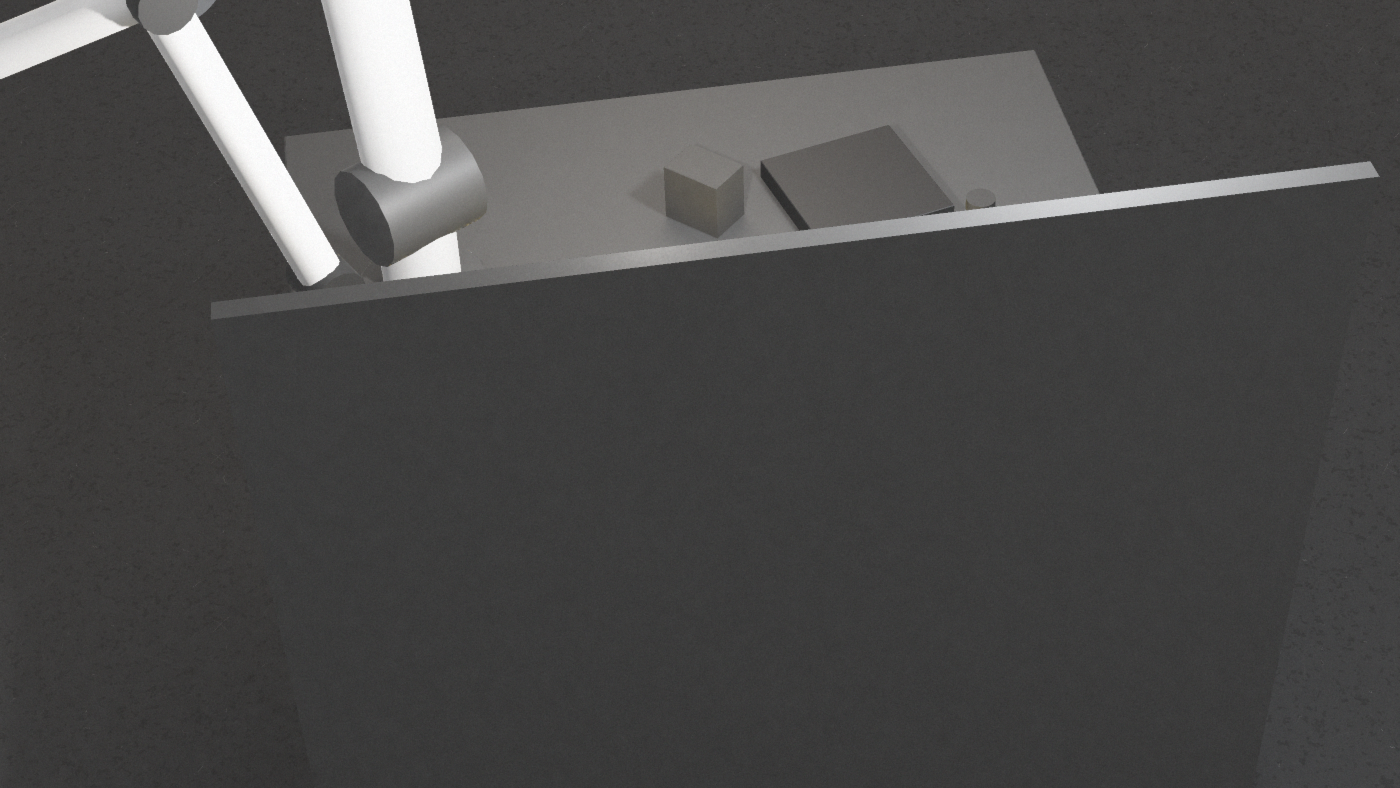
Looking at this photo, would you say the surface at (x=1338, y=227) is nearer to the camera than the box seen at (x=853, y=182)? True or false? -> True
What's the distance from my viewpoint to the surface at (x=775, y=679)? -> About 2.18 meters
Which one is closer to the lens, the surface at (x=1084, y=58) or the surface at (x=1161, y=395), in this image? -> The surface at (x=1161, y=395)
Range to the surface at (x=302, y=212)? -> About 2.27 meters
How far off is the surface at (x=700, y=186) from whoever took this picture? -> About 2.58 meters
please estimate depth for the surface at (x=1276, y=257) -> About 1.93 meters
